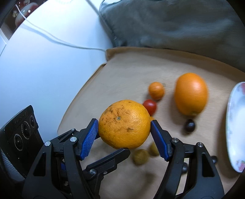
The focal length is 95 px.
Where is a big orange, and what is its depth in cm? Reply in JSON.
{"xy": [124, 124], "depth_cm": 10.0}
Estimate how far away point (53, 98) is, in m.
0.270
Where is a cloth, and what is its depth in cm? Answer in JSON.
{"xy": [122, 73], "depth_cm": 28.2}
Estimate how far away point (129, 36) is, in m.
0.283
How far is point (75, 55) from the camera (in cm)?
27.7
